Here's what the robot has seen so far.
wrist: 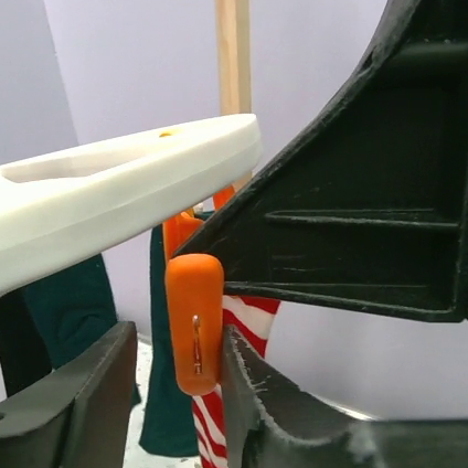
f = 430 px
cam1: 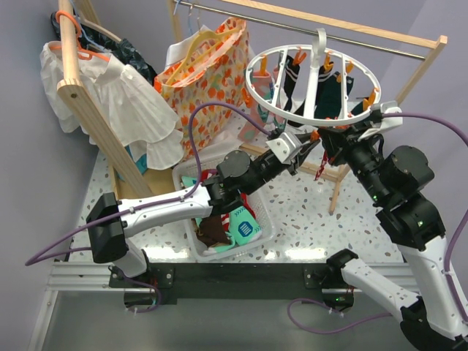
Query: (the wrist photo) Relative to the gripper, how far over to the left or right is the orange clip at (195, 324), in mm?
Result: right 6 millimeters
